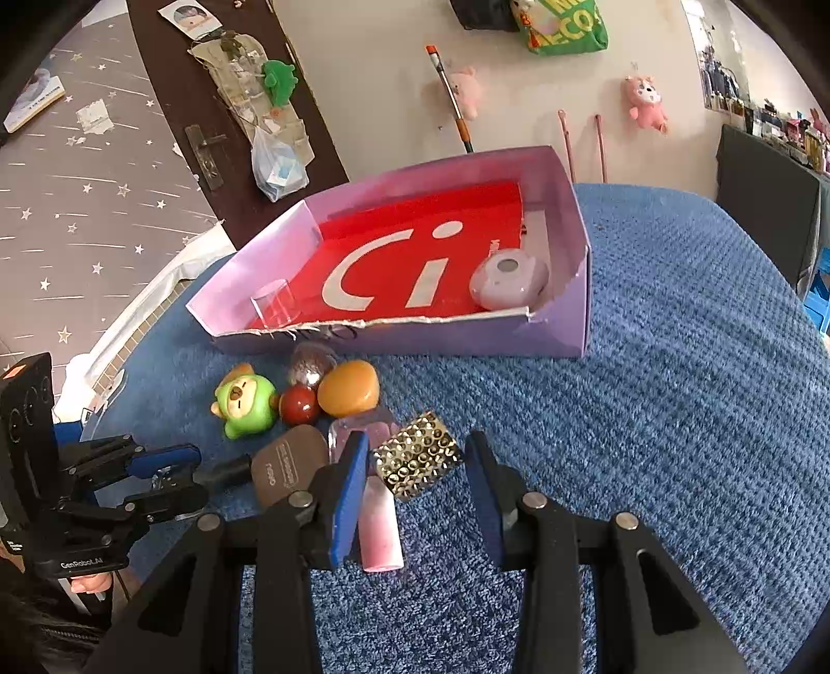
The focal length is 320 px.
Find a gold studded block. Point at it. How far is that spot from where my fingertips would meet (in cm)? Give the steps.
Where the fingertips would meet: at (418, 447), depth ≈ 12.9 cm
Gold studded block: at (416, 457), depth ≈ 11.6 cm
Forward = object depth - fingertip depth = 11.6 - 12.9 = -1.3 cm
Right of the fingertips ≈ -0.1 cm
Down from the fingertips ≈ 0.0 cm
Total distance = √(forward² + right² + down²) = √((-1.3)² + (-0.1)² + 0.0²) = 1.3 cm
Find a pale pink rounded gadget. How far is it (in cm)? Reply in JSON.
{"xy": [511, 277], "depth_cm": 17.9}
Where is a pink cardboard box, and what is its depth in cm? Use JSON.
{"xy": [554, 326], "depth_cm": 14.0}
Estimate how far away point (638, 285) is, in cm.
17.2
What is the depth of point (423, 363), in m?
0.187
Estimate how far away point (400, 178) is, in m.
0.308
